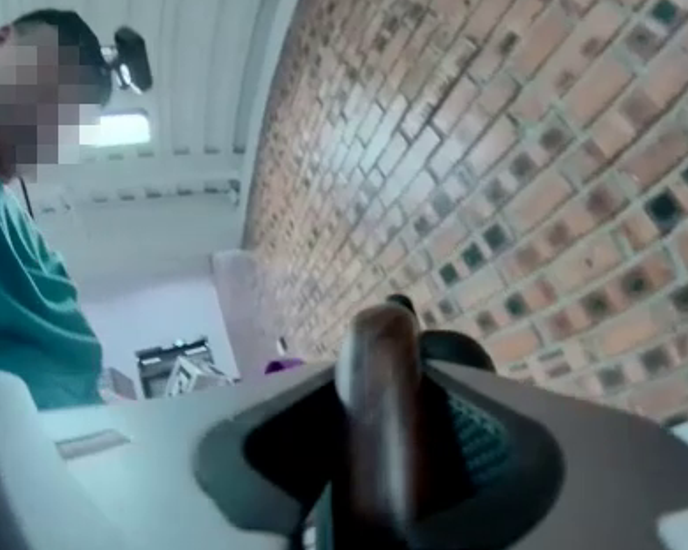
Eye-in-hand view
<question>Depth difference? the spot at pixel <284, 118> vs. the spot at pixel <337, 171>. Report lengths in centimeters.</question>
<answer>29.1 cm</answer>
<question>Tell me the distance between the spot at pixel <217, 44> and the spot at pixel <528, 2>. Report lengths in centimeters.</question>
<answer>174.4 cm</answer>
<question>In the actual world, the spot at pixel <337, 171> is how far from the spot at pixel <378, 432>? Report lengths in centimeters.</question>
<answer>82.8 cm</answer>
